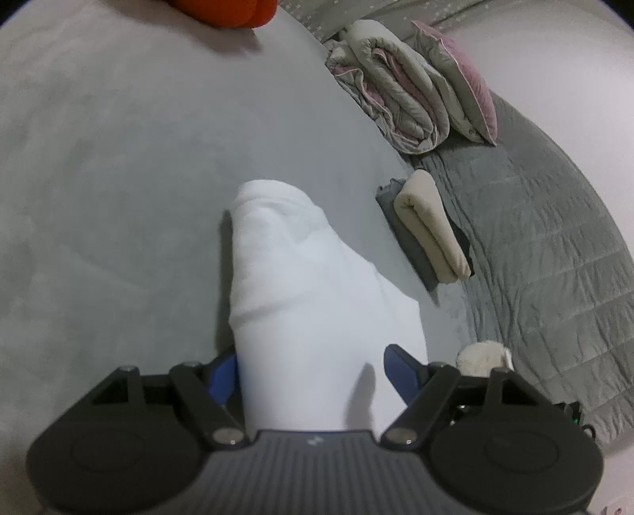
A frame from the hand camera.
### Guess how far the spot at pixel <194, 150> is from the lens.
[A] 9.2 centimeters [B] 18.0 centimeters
B

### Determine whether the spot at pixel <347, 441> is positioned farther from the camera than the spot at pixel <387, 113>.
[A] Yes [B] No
B

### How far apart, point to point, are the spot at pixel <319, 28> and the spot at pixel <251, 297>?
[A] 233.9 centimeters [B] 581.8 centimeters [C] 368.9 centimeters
A

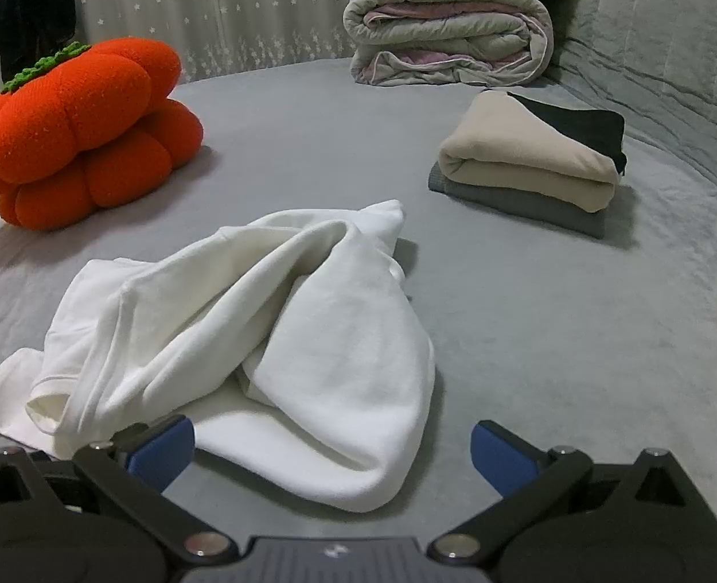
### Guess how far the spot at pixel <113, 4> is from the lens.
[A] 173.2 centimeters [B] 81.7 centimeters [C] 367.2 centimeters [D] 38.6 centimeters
A

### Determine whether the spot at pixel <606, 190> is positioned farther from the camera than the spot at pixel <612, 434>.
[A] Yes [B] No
A

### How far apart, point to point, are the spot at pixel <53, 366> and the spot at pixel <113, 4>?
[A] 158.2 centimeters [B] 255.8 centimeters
B

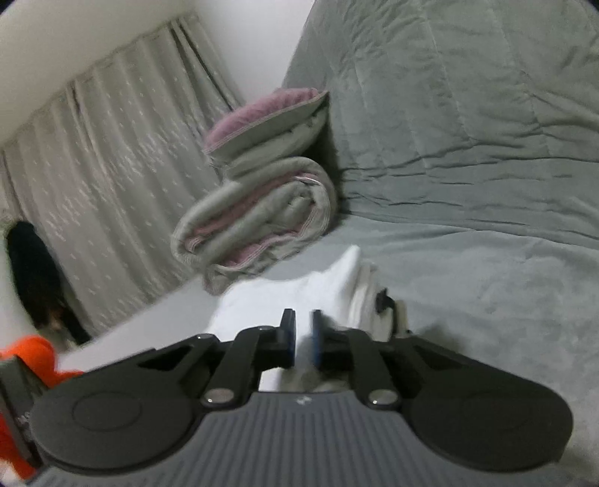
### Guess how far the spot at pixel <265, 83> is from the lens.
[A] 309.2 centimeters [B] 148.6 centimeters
B

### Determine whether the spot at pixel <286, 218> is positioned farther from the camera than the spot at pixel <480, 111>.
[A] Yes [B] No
A

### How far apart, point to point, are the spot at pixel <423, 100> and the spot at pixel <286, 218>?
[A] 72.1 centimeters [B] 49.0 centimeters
B

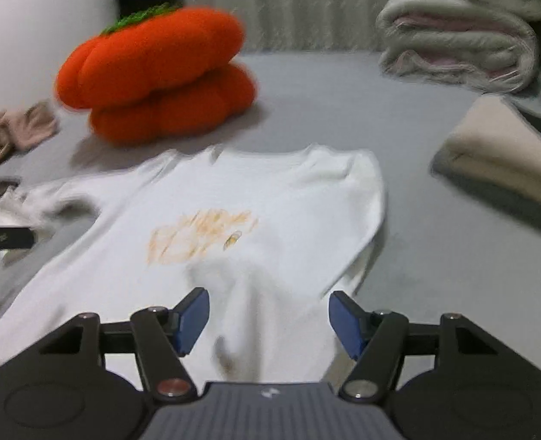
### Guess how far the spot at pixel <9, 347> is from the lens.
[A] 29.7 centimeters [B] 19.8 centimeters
B

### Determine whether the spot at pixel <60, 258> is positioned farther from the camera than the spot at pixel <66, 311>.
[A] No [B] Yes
B

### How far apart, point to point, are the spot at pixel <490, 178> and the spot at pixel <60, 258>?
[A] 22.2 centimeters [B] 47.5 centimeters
B

